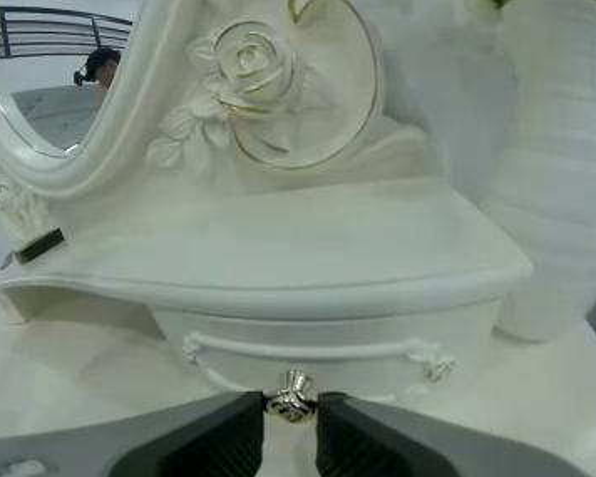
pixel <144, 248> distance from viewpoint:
155 millimetres
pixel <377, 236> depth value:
111 millimetres
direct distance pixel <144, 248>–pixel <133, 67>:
156 millimetres
